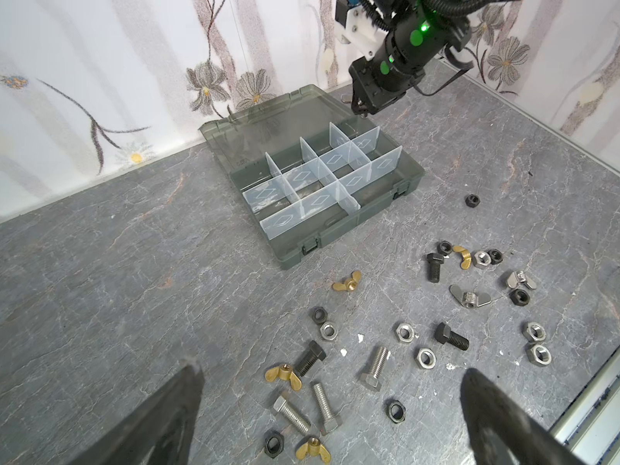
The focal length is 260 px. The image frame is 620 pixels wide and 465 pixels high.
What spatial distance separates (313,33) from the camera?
1.956 ft

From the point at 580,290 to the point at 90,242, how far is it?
806 millimetres

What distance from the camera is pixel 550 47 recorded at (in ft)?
1.821

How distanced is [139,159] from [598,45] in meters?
1.002

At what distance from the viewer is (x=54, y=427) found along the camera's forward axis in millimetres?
345

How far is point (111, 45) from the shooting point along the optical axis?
0.453 metres

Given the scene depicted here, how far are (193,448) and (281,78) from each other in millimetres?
667

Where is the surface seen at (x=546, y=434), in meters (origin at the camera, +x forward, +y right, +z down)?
(0.061, 0.060, 0.048)

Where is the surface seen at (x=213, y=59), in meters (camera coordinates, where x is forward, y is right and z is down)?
(0.536, -0.191, -0.327)

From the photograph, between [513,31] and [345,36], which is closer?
[345,36]

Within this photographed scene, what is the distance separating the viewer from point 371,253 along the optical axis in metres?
0.427

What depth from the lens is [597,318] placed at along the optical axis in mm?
348

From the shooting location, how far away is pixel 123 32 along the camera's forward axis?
17.66 inches

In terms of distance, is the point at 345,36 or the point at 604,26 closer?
the point at 345,36

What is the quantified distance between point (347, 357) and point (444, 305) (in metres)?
0.162

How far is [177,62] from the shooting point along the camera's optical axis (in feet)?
1.675

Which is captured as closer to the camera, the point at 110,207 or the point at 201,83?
the point at 110,207

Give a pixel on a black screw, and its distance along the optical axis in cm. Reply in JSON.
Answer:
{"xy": [310, 359], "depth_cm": 34.3}
